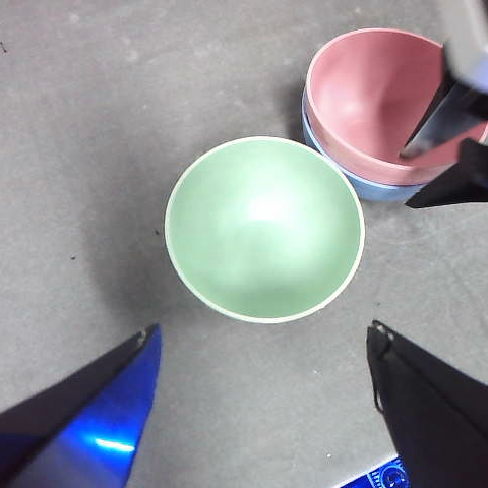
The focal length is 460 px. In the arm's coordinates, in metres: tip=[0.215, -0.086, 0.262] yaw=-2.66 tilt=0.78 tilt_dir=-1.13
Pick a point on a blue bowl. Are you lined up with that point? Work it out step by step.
Blue bowl: at (370, 190)
Spot straight below the gripper: (253, 411)
Offset right in the picture: about 0.093 m
Offset up in the picture: about 0.166 m
Picture right, in the arm's axes = (cos(yaw), sin(yaw)) = (cos(-2.66), sin(-2.66)) = (-0.886, -0.463)
Picture up, in the arm's axes = (-sin(yaw), cos(yaw)) = (0.463, -0.886)
Move = offset right * picture right + offset up * picture up = 0.093 * (-0.886, -0.463) + 0.166 * (0.463, -0.886) = (-0.006, -0.190) m
Target = tip + move = (0.215, -0.086) + (-0.006, -0.190) = (0.209, -0.276) m
Distance to move = sqrt((-0.006)^2 + (-0.190)^2) = 0.190 m
Lined up (within 0.02 m)? 0.190 >= 0.02, so no
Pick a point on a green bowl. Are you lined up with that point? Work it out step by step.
Green bowl: at (265, 224)
Spot straight below the gripper: (253, 411)
Offset right in the picture: about 0.010 m
Offset up in the picture: about 0.160 m
Picture right, in the arm's axes = (cos(yaw), sin(yaw)) = (cos(-2.66), sin(-2.66)) = (-0.886, -0.463)
Picture up, in the arm's axes = (-sin(yaw), cos(yaw)) = (0.463, -0.886)
Move = offset right * picture right + offset up * picture up = 0.010 * (-0.886, -0.463) + 0.160 * (0.463, -0.886) = (0.065, -0.146) m
Target = tip + move = (0.215, -0.086) + (0.065, -0.146) = (0.280, -0.232) m
Distance to move = sqrt(0.065^2 + (-0.146)^2) = 0.160 m
Lined up (within 0.02 m)? 0.160 >= 0.02, so no
